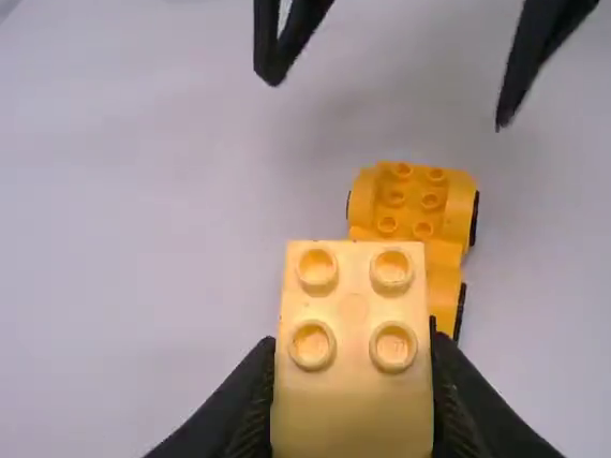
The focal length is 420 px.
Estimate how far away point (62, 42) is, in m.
0.40
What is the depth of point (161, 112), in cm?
30.7
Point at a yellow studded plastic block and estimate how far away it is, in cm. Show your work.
Location: (354, 397)
Edges: (277, 350), (429, 350)
Span in pixels = 429 - 277 = 152 px
Physical span ~ 3.1 cm
Depth = focal length * physical span / span in pixels = 420 * 3.1 / 152 = 8.6 cm
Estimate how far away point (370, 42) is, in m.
0.32
